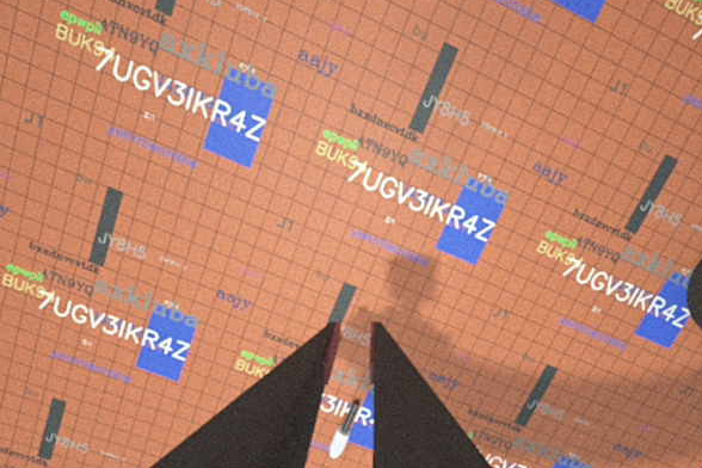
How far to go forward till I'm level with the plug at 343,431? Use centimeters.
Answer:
Close to 8.2 cm.
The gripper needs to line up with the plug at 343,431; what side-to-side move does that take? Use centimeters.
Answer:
1.8 cm left or so.
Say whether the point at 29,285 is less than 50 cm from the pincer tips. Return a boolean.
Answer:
true
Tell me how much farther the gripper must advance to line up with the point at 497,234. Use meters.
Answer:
The point at 497,234 is 0.092 m ahead.
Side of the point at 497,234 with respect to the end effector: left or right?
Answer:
Should be right.
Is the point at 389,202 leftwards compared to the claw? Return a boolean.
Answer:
false
